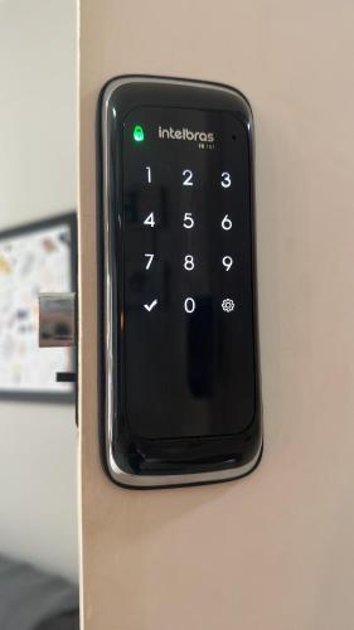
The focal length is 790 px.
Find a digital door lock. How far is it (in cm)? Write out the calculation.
Pixel: (177, 284)
Endpoints: (173, 80), (180, 484)
Size in the image = √((180 - 173)² + (484 - 80)²) = 404 px
Physical size ≈ 16.4 cm
Depth = focal length · physical size / size in the image = 790 · 16.4 / 404 = 32.1 cm
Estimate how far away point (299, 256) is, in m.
0.360
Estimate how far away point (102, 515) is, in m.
0.319
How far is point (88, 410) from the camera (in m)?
0.318
